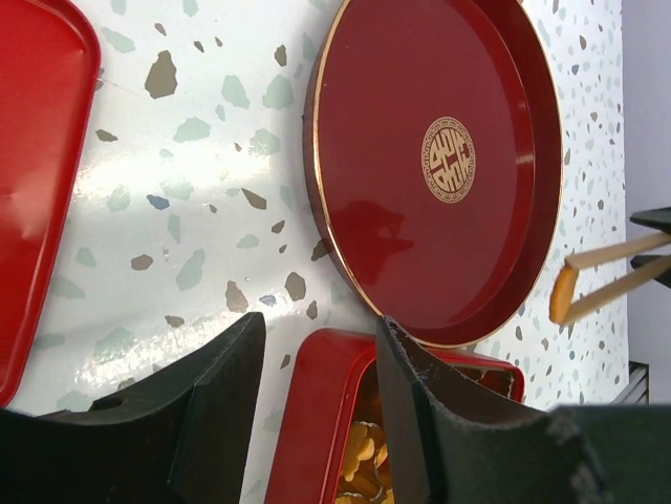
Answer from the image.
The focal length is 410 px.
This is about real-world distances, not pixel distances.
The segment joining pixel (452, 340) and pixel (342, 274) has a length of 118 millimeters.
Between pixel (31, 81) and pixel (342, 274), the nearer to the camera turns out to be pixel (31, 81).
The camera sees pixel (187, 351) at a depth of 222 millimeters.
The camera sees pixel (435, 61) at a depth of 323 millimeters.
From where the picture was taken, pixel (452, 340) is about 326 millimeters away.
